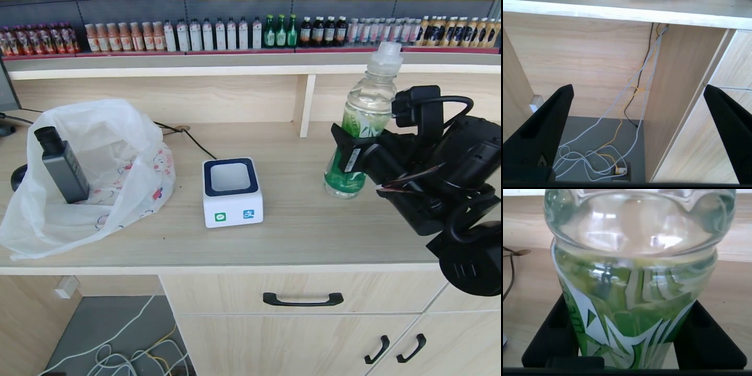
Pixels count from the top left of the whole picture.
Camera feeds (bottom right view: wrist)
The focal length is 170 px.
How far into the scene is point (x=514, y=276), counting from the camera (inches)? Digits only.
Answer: 13.9
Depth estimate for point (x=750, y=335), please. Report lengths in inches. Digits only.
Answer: 9.3
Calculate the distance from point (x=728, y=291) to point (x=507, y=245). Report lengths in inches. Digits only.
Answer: 24.1
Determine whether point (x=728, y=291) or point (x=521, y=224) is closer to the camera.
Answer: point (x=728, y=291)
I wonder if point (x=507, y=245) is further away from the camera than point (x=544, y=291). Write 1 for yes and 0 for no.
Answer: 1
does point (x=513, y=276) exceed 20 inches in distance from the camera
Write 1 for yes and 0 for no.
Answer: 0
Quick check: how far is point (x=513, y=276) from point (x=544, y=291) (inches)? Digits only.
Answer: 4.1
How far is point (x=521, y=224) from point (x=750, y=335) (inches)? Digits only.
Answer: 22.9
